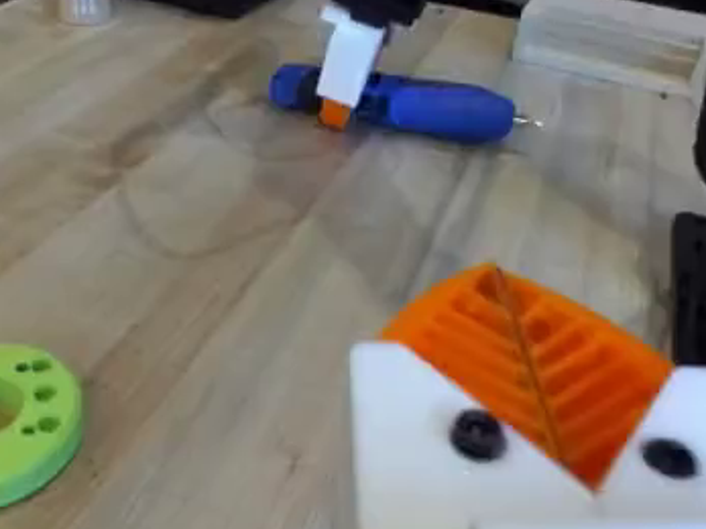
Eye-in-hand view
Pixel <190, 330> is how far from the camera, in m? Format: JSON
=> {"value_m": 0.41}
Pixel <454, 3> and pixel <279, 367>: which of them is farther from the lens? Format: JSON
=> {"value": "pixel <454, 3>"}
Determine whether pixel <377, 200> is located at a distance greater than 0.2 meters from the camera. Format: JSON
=> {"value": true}
Out of pixel <361, 255> and pixel <383, 39>, which one is the farther away? Format: JSON
=> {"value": "pixel <383, 39>"}
